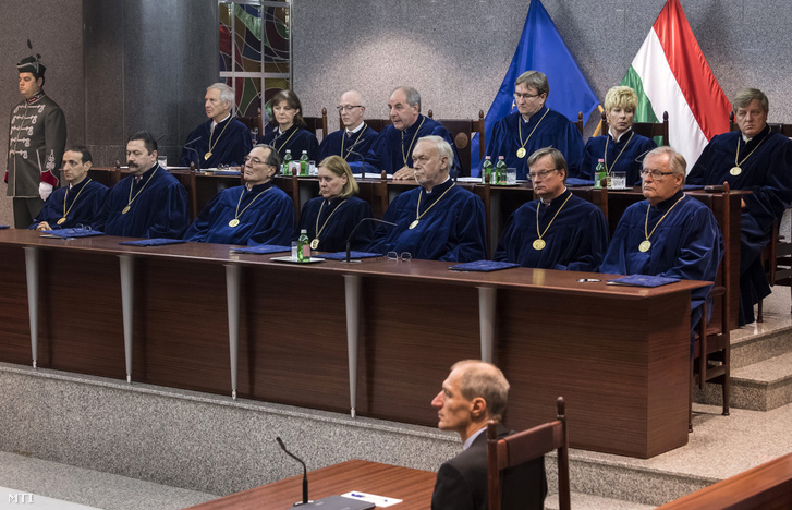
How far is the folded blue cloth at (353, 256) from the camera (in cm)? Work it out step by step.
Edge pixels: (316, 257), (382, 254)
Physical span: about 32.7 cm
Span in the image = sqrt((382 - 316)^2 + (257 - 254)^2) = 66 px
Focal length: about 1150 px
Distance from the camera = focal length * physical span / span in the image = 1150 * 32.7 / 66 = 569.8 cm
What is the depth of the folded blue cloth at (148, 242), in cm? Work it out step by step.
Edge pixels: (121, 244), (184, 240)
Physical span: about 34.6 cm
Span in the image = sqrt((184 - 121)^2 + (244 - 240)^2) = 63 px
Distance from the camera = focal length * physical span / span in the image = 1150 * 34.6 / 63 = 631.6 cm
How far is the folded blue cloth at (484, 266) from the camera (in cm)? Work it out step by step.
Edge pixels: (449, 266), (519, 266)
Physical span: about 31.5 cm
Span in the image = 519 - 449 = 70 px
Distance from the camera = focal length * physical span / span in the image = 1150 * 31.5 / 70 = 517.5 cm
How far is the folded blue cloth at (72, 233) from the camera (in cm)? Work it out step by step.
Edge pixels: (40, 236), (103, 233)
Physical span: about 36.9 cm
Span in the image = sqrt((103 - 40)^2 + (236 - 233)^2) = 63 px
Distance from the camera = focal length * physical span / span in the image = 1150 * 36.9 / 63 = 673.6 cm
